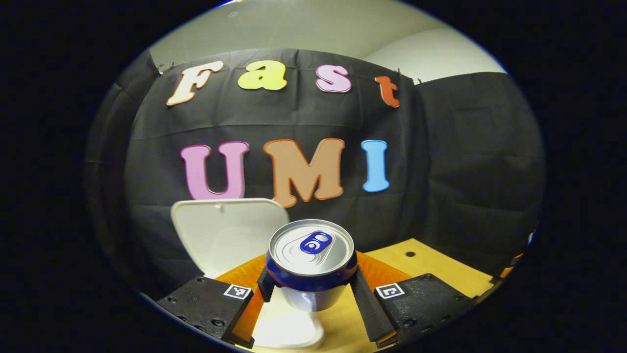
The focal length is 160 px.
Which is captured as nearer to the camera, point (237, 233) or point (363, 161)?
point (237, 233)

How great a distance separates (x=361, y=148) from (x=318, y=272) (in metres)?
0.661

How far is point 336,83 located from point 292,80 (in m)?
0.218

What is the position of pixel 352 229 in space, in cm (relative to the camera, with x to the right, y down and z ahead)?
(19.5, 28.8, 70.7)

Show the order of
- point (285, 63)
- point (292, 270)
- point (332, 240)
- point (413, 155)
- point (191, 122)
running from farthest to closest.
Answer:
point (413, 155) → point (285, 63) → point (191, 122) → point (332, 240) → point (292, 270)

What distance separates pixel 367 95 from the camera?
0.654 meters

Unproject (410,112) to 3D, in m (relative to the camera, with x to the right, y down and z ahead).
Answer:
(0.572, -0.441, 0.706)

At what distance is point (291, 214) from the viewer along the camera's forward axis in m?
0.623

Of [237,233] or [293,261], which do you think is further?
[237,233]

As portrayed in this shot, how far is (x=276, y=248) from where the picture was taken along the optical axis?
3.64 inches

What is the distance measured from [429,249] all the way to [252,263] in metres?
0.937

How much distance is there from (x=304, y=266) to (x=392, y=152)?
0.775 m

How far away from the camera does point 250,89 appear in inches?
20.56

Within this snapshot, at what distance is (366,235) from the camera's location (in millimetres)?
728

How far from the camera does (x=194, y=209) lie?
153 mm

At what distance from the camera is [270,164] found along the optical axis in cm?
57.1

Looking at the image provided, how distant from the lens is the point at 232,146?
0.523 meters

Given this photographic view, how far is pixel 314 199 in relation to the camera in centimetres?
64.3

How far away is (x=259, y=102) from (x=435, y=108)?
1018mm

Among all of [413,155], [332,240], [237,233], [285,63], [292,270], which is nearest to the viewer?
[292,270]

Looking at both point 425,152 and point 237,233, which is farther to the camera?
point 425,152

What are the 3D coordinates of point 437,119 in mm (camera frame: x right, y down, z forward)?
(776, -415, 666)

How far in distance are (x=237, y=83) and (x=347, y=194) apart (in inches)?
29.81
